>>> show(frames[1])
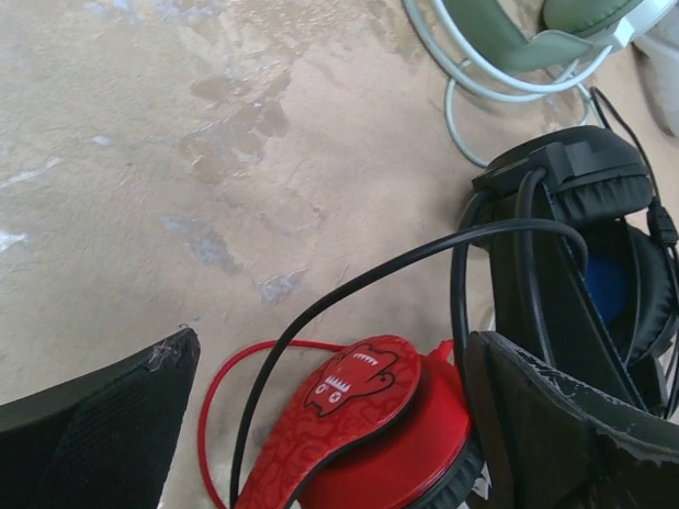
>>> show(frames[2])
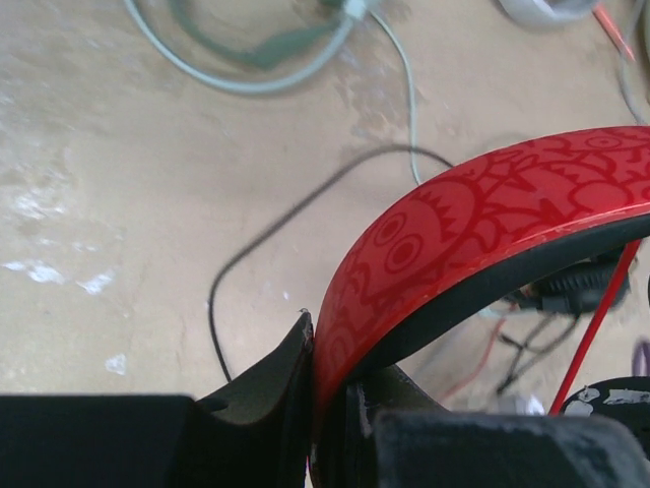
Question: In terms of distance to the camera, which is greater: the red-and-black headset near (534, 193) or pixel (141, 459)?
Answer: The more distant is the red-and-black headset near (534, 193).

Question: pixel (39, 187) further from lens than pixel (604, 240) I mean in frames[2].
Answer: yes

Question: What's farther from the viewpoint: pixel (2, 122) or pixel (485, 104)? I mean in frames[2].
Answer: The more distant is pixel (485, 104).

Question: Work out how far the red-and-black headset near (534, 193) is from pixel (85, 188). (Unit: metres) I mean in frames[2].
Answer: ~0.358 meters

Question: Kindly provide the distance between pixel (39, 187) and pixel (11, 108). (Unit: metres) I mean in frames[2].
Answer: That's roughly 0.058 meters.

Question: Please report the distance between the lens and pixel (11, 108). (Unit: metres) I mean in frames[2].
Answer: Close to 0.332 meters.

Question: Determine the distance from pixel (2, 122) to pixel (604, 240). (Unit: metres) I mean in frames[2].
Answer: About 0.391 meters apart.

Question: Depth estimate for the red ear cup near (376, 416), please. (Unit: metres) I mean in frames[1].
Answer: 0.173 meters from the camera.

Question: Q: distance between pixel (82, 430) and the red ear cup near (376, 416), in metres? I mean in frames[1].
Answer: Around 0.109 meters.

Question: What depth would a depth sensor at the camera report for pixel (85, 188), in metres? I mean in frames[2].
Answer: 0.354 meters or so.

